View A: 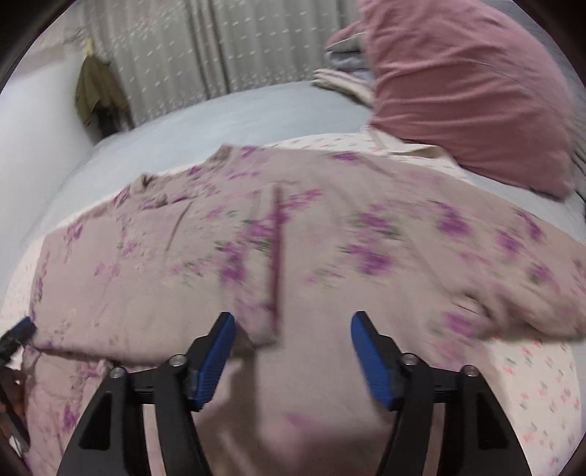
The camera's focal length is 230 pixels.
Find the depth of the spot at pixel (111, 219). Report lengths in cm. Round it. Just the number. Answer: 26
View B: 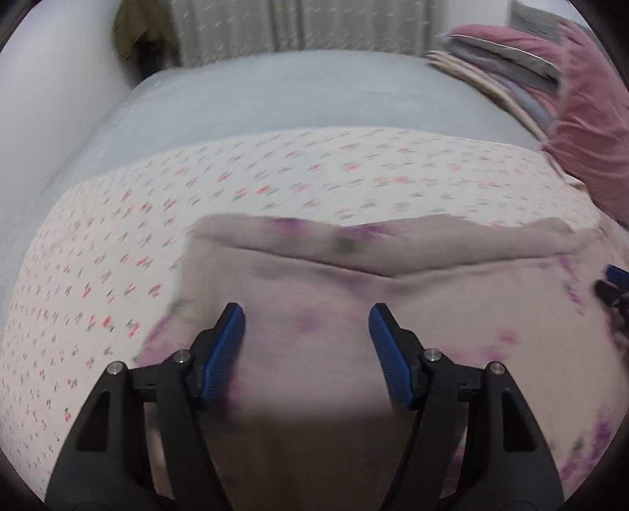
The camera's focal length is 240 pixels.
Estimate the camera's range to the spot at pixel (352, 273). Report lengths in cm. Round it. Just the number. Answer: 15
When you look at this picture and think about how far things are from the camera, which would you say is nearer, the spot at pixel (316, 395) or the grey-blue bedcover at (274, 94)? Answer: spot at pixel (316, 395)
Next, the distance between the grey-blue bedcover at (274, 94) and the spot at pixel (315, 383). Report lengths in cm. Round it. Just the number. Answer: 52
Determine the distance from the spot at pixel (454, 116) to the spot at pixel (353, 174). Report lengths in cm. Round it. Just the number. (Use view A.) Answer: 23
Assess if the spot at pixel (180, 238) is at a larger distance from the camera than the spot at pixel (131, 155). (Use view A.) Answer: Nope
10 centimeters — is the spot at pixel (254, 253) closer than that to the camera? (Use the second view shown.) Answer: Nope
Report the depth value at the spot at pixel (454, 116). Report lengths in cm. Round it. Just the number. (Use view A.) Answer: 23
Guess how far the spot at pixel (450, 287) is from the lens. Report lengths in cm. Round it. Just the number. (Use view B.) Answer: 14
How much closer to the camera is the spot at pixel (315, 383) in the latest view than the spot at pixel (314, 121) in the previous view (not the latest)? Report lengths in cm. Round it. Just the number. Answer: 34
